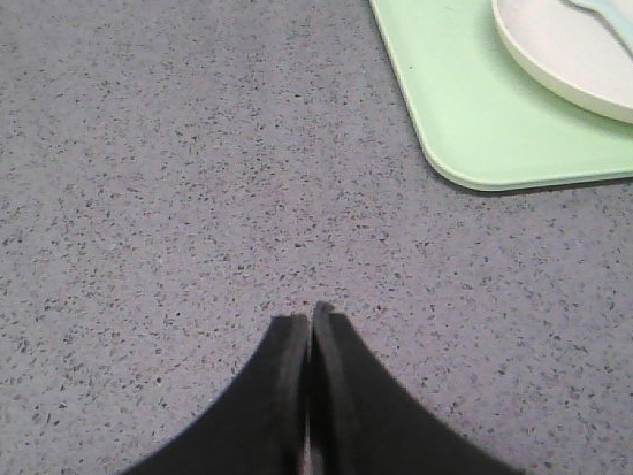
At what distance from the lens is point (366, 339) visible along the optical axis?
0.26 meters

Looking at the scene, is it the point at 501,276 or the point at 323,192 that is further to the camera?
the point at 323,192

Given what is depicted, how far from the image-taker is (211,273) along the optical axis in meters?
0.28

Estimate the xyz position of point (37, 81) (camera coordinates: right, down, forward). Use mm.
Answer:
(-183, -103, 367)

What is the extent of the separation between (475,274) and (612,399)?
3.12 inches

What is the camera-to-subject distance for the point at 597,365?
26.0 centimetres

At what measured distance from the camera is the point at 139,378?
249mm

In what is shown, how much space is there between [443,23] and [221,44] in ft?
0.53

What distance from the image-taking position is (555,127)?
1.140 feet

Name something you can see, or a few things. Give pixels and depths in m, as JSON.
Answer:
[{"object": "plate", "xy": [561, 39], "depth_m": 0.397}]

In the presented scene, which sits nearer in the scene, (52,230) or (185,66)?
(52,230)

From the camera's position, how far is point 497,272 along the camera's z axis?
0.29 m

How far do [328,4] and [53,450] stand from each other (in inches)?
13.72

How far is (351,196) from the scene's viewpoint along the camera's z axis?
314mm

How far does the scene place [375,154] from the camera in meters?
0.33

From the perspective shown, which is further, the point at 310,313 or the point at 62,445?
the point at 310,313

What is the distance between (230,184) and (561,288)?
0.18 m

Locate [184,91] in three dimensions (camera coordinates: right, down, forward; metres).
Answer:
(-0.086, -0.095, 0.364)
